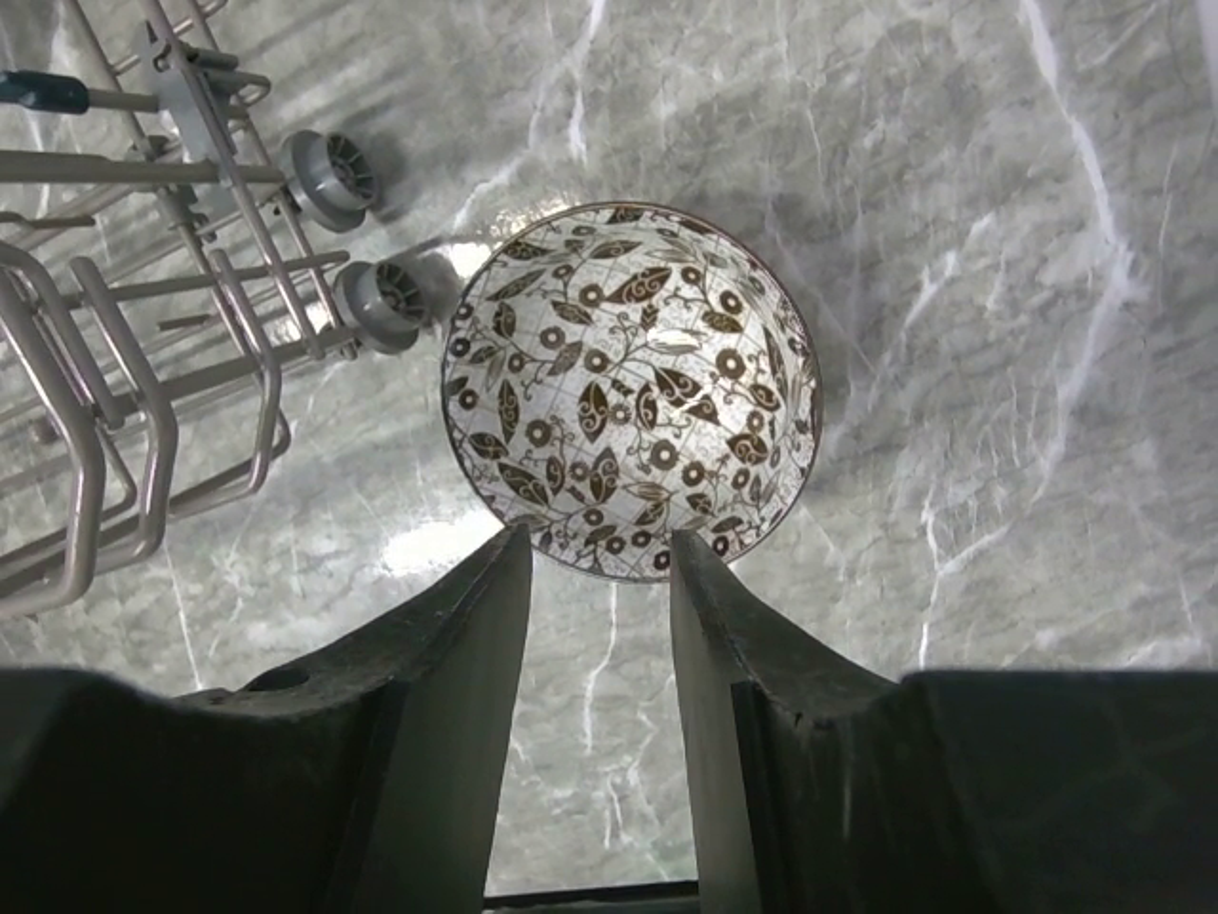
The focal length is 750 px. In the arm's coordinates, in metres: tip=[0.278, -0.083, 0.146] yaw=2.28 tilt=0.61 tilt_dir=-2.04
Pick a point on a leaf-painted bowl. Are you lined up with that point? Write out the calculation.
Leaf-painted bowl: at (632, 376)
Going straight down, the gripper lands at: (704, 398)
Gap right in the picture ≈ -0.027 m
Gap up in the picture ≈ 0.006 m
Picture right, in the arm's axes = (cos(yaw), sin(yaw)) = (cos(2.28), sin(2.28)) = (-0.651, 0.759)
Picture up, in the arm's axes = (-sin(yaw), cos(yaw)) = (-0.759, -0.651)
Move = gap right * picture right + gap up * picture up = -0.027 * (-0.651, 0.759) + 0.006 * (-0.759, -0.651) = (0.013, -0.024) m
Goal = tip + move = (0.278, -0.083) + (0.013, -0.024) = (0.291, -0.107) m
Distance to move = sqrt(0.013^2 + (-0.024)^2) = 0.027 m
Lined up (within 0.02 m)? 0.027 >= 0.02, so no
